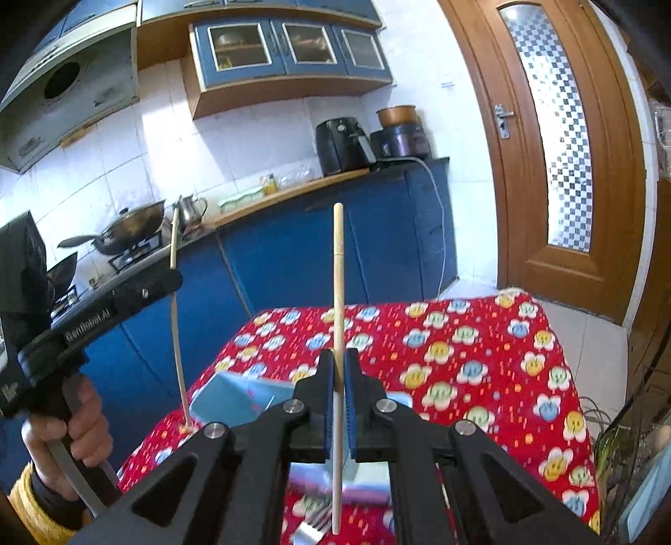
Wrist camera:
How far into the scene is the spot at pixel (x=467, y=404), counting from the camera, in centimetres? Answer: 23.8 cm
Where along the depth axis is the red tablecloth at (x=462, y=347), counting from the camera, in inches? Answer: 12.5 in
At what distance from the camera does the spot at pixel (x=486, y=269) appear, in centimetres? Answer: 136.5 cm
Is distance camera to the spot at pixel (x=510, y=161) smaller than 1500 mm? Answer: yep
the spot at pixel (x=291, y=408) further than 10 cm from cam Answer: nope
